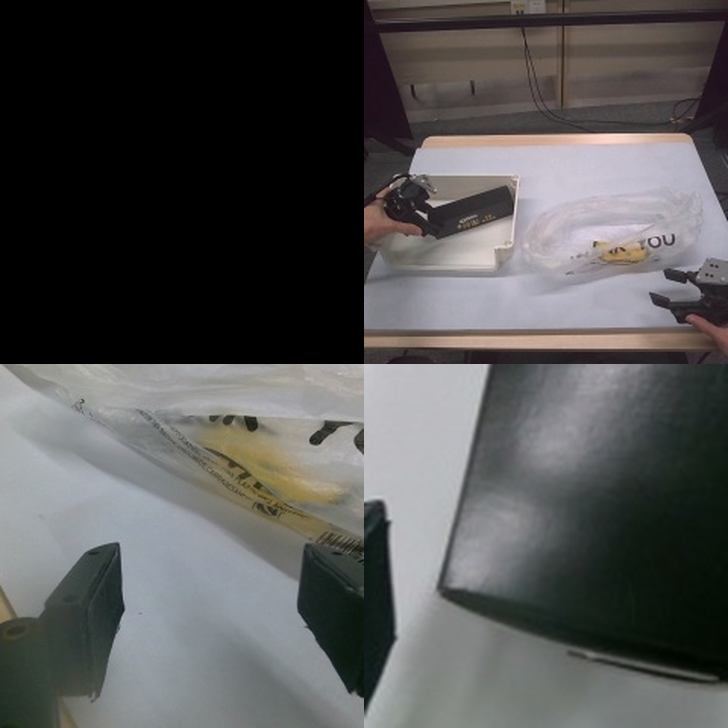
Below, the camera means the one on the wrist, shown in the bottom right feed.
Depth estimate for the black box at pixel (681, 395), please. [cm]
The distance between the lens and the black box at pixel (681, 395) is 9.5 cm.

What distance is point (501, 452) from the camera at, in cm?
Looking through the camera, point (501, 452) is about 9.6 cm away.

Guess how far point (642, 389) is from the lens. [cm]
The range from the camera to point (642, 389) is 9.5 cm.

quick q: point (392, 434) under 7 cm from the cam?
no

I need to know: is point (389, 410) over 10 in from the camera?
no

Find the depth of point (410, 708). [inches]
The distance between the lens and point (410, 708) is 5.5 in.

